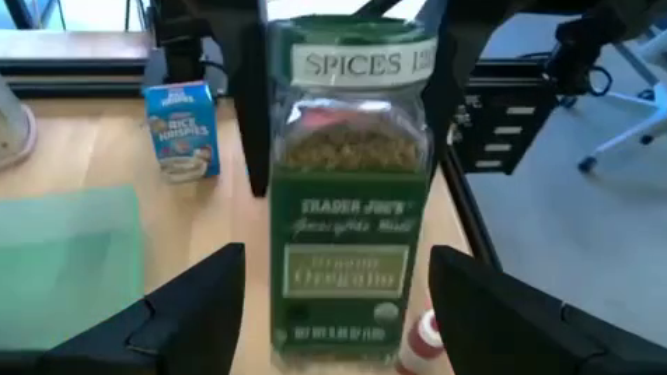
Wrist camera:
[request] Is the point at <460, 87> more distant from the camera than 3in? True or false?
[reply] true
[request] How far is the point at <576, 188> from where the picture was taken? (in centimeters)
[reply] About 181.4cm from the camera.
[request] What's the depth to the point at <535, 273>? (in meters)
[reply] Around 1.541m.
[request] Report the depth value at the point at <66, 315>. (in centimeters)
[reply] I'd say 44.1cm.
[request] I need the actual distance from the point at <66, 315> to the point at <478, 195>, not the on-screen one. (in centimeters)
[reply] I'd say 151.1cm.
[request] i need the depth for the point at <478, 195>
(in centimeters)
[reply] Maybe 171.8cm.
